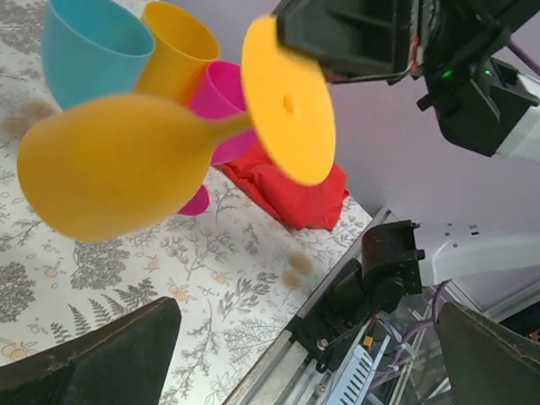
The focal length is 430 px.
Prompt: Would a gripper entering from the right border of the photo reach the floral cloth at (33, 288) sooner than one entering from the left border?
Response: No

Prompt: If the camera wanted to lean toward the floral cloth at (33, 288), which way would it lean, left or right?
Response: Left

